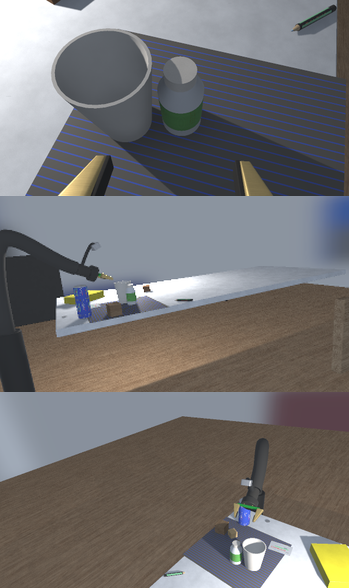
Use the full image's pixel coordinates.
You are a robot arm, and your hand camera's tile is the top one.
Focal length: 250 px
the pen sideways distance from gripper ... 183 mm right
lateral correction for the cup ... 85 mm left
